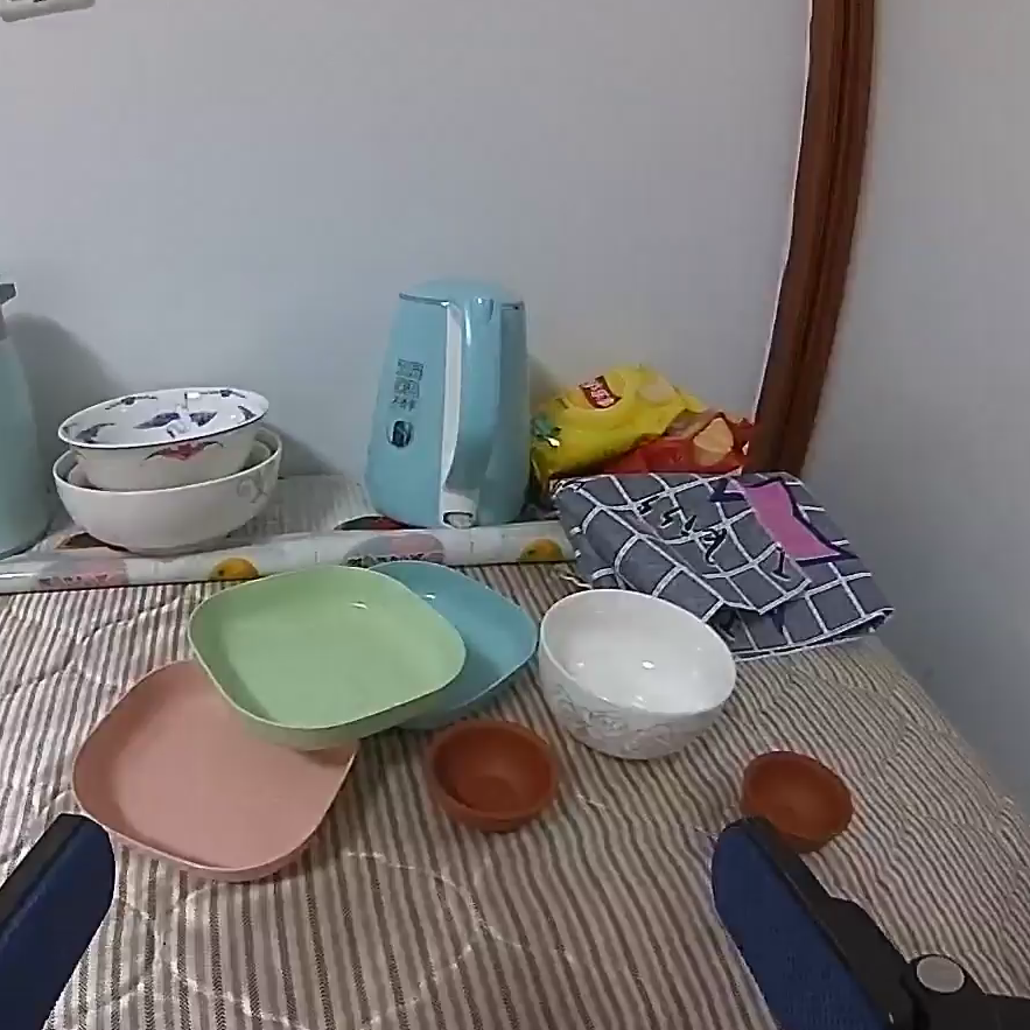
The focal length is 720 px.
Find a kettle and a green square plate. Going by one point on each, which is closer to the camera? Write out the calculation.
Kettle: at (457, 403), depth ≈ 53.4 cm
Green square plate: at (329, 653), depth ≈ 42.3 cm
Comparison: 42.3 < 53.4
Closer: green square plate
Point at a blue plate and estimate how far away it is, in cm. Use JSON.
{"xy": [487, 630], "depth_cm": 48.5}
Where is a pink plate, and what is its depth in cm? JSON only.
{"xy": [209, 776], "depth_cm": 37.4}
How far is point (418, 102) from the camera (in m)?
0.525
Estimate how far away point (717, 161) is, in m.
0.596
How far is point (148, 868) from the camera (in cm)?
32.7
